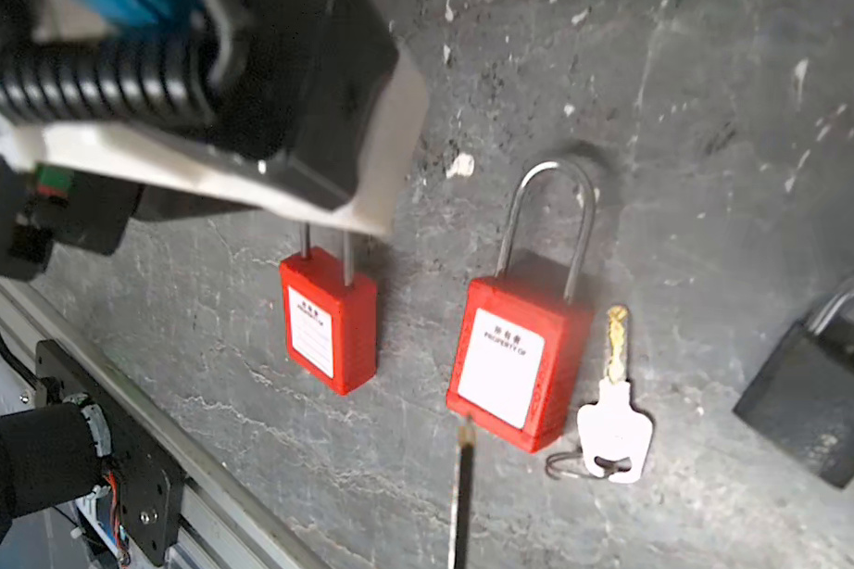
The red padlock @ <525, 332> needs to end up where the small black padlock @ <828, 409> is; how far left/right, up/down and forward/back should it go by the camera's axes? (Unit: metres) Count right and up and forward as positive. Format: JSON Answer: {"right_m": 0.071, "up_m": -0.018, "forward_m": -0.042}
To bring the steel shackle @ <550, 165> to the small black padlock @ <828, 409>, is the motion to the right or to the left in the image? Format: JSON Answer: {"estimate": "right"}
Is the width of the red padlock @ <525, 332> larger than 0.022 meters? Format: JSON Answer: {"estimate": true}
